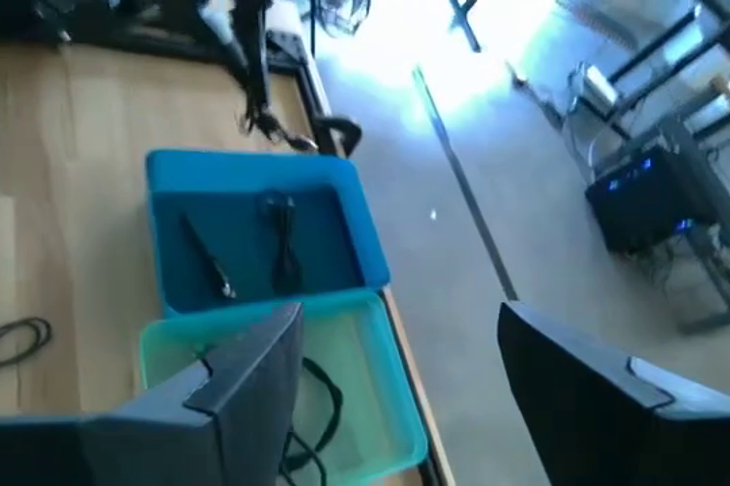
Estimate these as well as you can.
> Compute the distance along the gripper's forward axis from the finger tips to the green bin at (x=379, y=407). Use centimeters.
approx. 31.7 centimetres
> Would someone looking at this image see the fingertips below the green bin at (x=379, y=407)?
no
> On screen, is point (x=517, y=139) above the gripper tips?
yes
